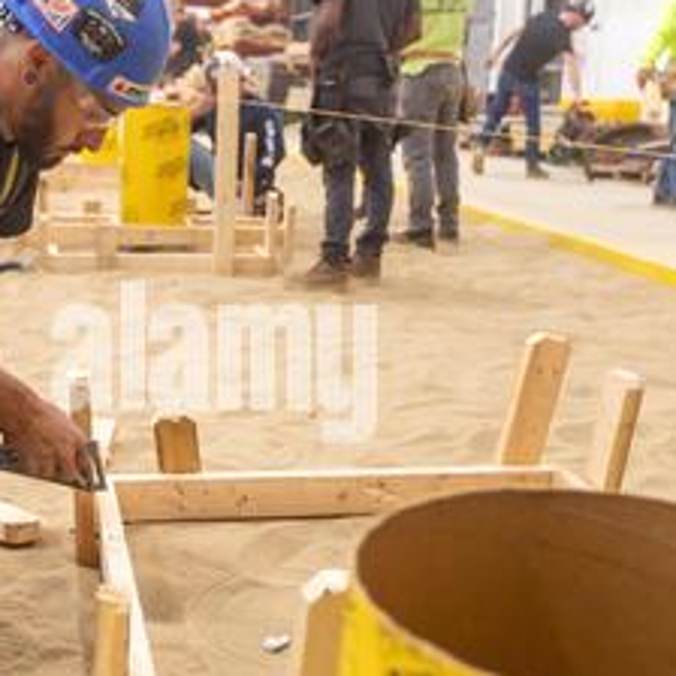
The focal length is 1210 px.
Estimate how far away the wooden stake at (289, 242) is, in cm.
684.4
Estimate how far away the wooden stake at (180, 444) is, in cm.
302.9
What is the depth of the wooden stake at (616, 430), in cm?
263.1
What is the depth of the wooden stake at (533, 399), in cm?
300.0
